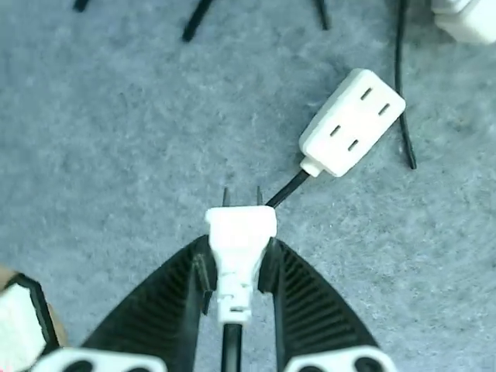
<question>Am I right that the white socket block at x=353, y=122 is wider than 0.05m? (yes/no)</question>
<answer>No.</answer>
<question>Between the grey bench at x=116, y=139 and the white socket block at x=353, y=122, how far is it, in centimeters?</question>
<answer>13cm.</answer>
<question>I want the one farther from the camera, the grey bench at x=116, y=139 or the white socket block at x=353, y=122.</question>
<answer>The grey bench.</answer>
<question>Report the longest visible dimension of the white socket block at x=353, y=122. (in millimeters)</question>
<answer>55mm.</answer>
